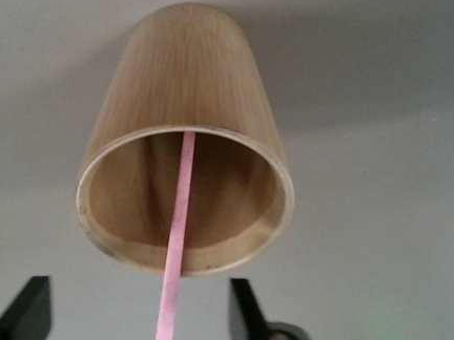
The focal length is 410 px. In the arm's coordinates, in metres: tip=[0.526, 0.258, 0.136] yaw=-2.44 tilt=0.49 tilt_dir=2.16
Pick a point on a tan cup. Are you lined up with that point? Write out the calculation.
Tan cup: at (192, 72)
Spot straight below the gripper: (159, 158)
Error right in the image ≈ 0.018 m
Error up in the image ≈ 0.071 m
Image right, in the arm's axes = (cos(yaw), sin(yaw)) = (cos(-2.44), sin(-2.44)) = (-0.764, -0.645)
Image up, in the arm's axes = (-sin(yaw), cos(yaw)) = (0.645, -0.764)
Move = error right × image right + error up × image up = 0.018 × (-0.764, -0.645) + 0.071 × (0.645, -0.764) = (0.032, -0.066) m
Goal = tip + move = (0.526, 0.258) + (0.032, -0.066) = (0.558, 0.192) m
Length of the move = √(0.032² + (-0.066)²) = 0.073 m
Lined up (within 0.02 m)? 0.073 ≥ 0.02, so no
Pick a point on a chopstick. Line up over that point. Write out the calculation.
Chopstick: at (174, 261)
Spot straight below the gripper: (159, 158)
Error right in the image ≈ 0.012 m
Error up in the image ≈ 0.000 m
Image right, in the arm's axes = (cos(yaw), sin(yaw)) = (cos(-2.44), sin(-2.44)) = (-0.764, -0.645)
Image up, in the arm's axes = (-sin(yaw), cos(yaw)) = (0.645, -0.764)
Move = error right × image right + error up × image up = 0.012 × (-0.764, -0.645) + 0.000 × (0.645, -0.764) = (-0.009, -0.008) m
Goal = tip + move = (0.526, 0.258) + (-0.009, -0.008) = (0.517, 0.250) m
Length of the move = √((-0.009)² + (-0.008)²) = 0.012 m
Lined up already (within 0.02 m)? 0.012 < 0.02, so yes
